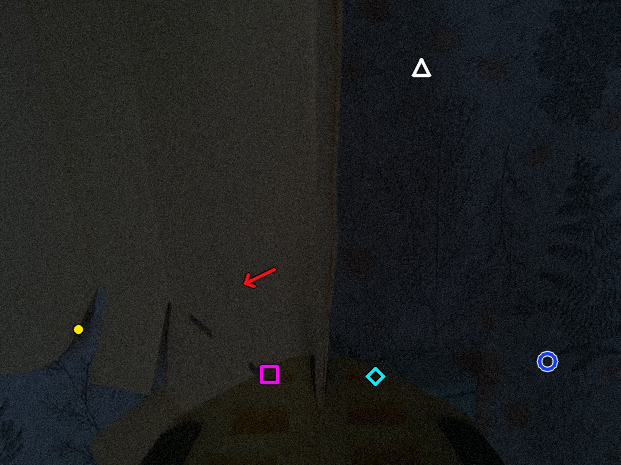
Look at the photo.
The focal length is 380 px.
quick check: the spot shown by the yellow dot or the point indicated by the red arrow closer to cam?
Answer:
the point indicated by the red arrow
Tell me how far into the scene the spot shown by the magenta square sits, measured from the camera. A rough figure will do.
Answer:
approx. 3 inches
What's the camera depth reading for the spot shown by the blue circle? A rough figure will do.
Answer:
approx. 11 inches
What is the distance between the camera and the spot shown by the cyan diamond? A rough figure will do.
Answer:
approx. 3 inches
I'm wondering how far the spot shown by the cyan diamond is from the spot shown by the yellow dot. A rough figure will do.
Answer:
approx. 7 inches
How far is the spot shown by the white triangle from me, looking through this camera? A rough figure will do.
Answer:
approx. 8 inches
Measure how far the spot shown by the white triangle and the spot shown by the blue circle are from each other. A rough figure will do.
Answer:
approx. 9 inches
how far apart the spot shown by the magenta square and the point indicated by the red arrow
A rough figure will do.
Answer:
approx. 2 inches
